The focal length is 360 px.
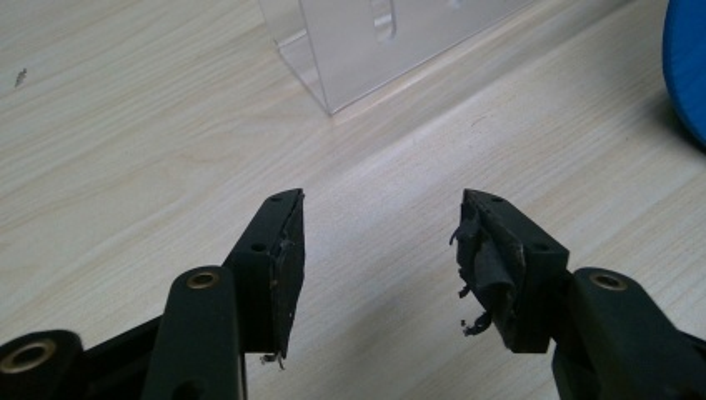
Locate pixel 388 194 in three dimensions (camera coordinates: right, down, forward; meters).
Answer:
(0.016, -0.003, 0.160)

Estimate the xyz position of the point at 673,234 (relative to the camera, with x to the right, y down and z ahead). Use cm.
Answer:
(12.2, 1.3, 13.7)

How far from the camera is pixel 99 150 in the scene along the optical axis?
0.19 metres

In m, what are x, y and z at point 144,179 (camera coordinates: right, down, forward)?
(-0.105, -0.011, 0.181)

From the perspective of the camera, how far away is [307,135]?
180 millimetres

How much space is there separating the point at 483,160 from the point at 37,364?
15.7 cm

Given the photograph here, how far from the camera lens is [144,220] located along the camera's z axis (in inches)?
6.67

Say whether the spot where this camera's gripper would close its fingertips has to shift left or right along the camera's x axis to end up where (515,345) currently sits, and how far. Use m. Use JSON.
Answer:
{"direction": "right", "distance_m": 0.025}

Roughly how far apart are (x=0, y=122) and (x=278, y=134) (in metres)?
0.17

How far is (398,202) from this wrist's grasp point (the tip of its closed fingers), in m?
0.05

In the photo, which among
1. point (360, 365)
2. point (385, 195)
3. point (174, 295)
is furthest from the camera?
point (385, 195)

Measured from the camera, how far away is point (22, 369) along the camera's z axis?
51mm

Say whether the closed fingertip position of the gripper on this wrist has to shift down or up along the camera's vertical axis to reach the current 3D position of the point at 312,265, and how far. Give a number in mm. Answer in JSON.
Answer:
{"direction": "down", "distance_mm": 20}

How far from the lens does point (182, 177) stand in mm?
178

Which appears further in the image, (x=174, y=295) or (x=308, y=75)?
(x=308, y=75)

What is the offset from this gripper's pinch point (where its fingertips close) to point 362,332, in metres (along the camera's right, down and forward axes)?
(-0.006, 0.042, 0.021)

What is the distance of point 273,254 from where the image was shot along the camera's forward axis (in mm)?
75

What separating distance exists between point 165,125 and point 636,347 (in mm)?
212

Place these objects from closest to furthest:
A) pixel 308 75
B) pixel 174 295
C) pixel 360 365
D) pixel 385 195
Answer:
pixel 174 295, pixel 360 365, pixel 385 195, pixel 308 75

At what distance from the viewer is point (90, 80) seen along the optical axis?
221mm

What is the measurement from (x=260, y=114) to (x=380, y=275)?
0.11 m

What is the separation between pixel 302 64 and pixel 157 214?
4.32 inches

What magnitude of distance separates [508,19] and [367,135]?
0.356 feet

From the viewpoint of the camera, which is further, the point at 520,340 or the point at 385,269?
the point at 385,269

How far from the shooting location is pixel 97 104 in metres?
0.21

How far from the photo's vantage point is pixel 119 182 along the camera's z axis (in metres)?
0.18

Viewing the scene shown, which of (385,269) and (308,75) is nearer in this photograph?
(385,269)
